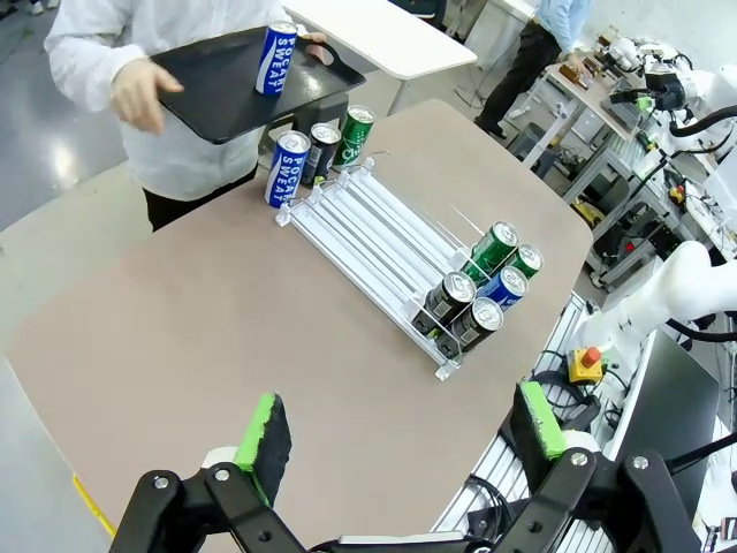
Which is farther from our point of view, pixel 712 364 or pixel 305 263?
pixel 712 364

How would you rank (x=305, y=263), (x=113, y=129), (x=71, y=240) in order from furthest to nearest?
(x=113, y=129) → (x=71, y=240) → (x=305, y=263)

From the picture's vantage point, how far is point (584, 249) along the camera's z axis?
0.982 meters

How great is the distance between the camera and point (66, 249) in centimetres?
139.4

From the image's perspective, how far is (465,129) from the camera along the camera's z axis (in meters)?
1.063

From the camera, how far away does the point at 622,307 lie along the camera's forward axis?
2.925 feet

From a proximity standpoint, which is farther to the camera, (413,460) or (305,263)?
(305,263)

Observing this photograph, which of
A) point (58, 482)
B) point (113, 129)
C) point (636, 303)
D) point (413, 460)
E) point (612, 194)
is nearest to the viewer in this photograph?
point (413, 460)

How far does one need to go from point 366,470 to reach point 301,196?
475 millimetres

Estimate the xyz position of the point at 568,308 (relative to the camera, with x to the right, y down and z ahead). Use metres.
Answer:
(0.527, 0.031, 1.058)

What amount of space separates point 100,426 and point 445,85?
3.506 meters

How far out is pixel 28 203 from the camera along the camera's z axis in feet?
4.593

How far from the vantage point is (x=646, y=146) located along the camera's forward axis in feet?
6.602

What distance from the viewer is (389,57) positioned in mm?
1193

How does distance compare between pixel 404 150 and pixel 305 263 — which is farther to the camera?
pixel 404 150

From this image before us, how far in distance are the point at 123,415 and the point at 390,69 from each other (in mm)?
1171

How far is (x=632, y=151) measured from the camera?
1.923 m

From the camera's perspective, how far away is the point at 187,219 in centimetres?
62.2

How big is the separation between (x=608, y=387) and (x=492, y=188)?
0.590m

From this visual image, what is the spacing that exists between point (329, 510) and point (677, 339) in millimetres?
2244

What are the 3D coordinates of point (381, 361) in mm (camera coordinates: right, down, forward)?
(9, 98, 624)

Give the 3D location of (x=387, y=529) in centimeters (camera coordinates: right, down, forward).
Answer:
(1.5, 31.1, 49.7)

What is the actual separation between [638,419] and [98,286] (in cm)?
115.2
